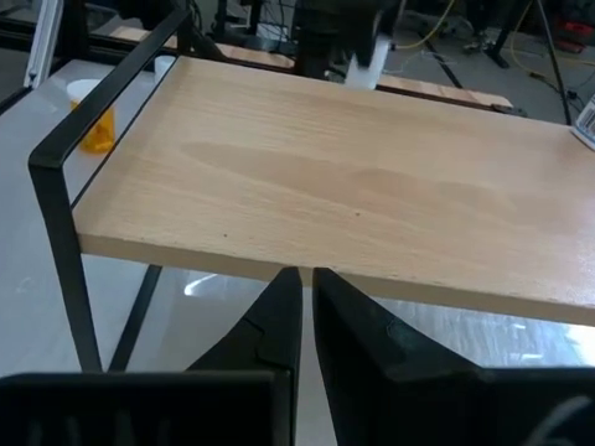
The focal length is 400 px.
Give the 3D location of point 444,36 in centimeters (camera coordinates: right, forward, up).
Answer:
(142.5, 395.5, 181.6)

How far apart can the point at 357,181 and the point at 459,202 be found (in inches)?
2.10

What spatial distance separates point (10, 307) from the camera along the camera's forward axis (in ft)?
0.90

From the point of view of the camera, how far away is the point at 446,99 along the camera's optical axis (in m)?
0.71

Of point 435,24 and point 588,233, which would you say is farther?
point 435,24

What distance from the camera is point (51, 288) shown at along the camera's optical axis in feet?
0.96

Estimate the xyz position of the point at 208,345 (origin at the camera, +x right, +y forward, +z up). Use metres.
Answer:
(-0.064, 0.285, -0.087)

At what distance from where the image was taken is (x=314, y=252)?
16.1 centimetres

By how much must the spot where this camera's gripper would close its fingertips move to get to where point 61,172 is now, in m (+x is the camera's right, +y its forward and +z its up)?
(-0.082, 0.016, 0.034)

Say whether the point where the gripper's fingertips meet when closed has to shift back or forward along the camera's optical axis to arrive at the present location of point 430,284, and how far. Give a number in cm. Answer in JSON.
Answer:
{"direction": "forward", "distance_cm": 5.1}

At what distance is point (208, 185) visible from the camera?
0.594 feet

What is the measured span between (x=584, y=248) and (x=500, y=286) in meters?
0.07

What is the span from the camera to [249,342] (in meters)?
0.07

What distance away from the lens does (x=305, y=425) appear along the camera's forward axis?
0.26 metres

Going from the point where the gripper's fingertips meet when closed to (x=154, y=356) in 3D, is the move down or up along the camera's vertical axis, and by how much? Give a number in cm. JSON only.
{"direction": "down", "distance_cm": 7.4}

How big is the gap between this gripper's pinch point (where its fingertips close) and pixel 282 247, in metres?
0.05

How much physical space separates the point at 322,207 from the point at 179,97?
0.12m

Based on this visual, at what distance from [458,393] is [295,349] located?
35mm

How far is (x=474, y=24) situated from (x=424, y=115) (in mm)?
4428

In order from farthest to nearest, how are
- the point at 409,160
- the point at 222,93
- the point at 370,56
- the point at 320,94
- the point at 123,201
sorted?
the point at 370,56
the point at 320,94
the point at 222,93
the point at 409,160
the point at 123,201

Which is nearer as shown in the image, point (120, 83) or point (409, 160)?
point (120, 83)

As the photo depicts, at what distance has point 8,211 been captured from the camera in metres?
0.34

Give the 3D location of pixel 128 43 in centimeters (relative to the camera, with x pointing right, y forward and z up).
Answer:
(-27.5, 63.3, 29.1)

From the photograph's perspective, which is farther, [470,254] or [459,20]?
[459,20]

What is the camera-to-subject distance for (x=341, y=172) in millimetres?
211

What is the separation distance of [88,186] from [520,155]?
0.839 feet

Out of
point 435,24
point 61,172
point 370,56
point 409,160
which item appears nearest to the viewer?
point 61,172
